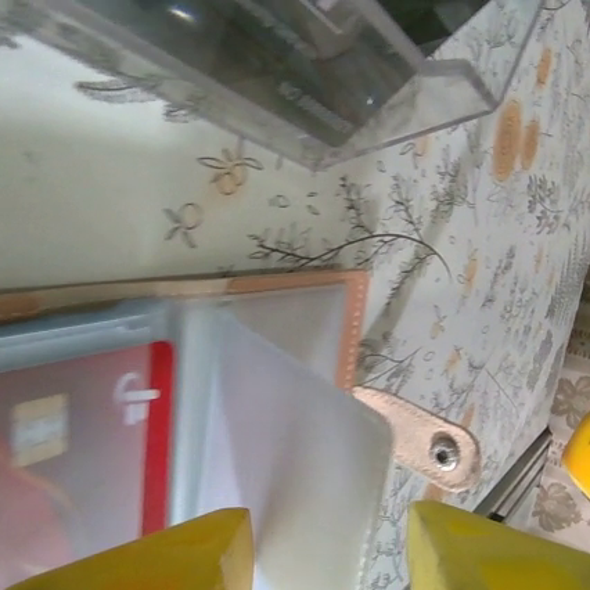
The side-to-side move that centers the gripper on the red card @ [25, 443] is 4.8 centimetres to the left.
